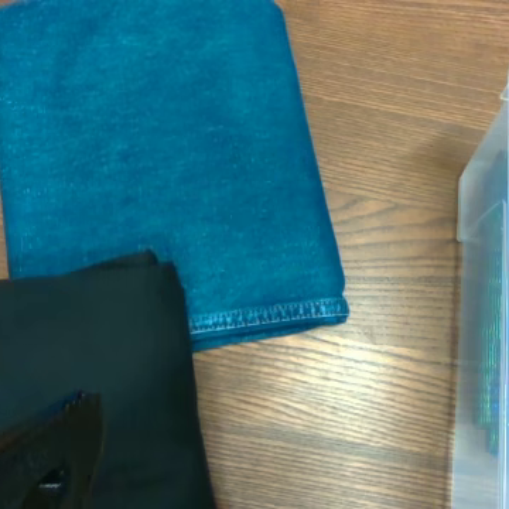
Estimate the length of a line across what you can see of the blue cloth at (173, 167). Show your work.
Real span ≈ 22.2 cm
Edge pixels: (1, 188), (313, 151)
Apparent span = √((313 - 1)² + (188 - 151)²) = 314 px
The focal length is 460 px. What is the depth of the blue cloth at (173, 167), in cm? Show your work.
Depth = focal length × real span / apparent span = 460 × 22.2 / 314 = 32.5 cm
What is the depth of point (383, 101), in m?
0.421
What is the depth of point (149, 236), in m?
0.312
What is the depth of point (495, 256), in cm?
29.7
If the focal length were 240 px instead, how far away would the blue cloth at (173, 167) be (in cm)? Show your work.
Depth = focal length × real span / apparent span = 240 × 22.2 / 314 = 17.0 cm
